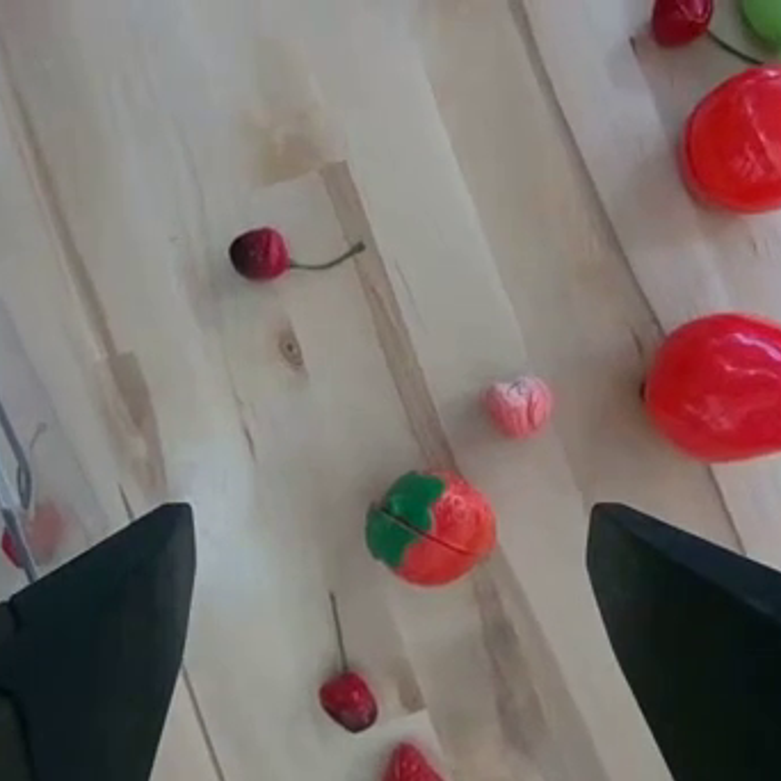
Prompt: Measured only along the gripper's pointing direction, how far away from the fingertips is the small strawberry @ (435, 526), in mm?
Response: 135

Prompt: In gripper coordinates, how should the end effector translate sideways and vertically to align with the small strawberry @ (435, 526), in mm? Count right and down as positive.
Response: [23, 75]

